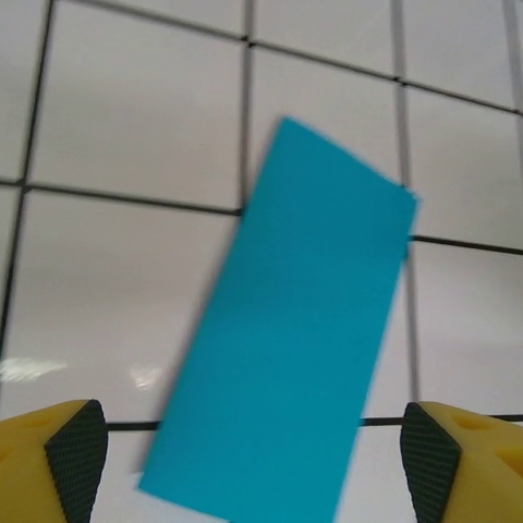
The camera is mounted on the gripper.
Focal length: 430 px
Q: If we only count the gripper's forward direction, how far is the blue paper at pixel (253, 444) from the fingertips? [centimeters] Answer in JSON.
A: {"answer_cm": 7.1}
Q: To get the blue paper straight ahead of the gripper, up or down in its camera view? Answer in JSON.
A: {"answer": "down"}
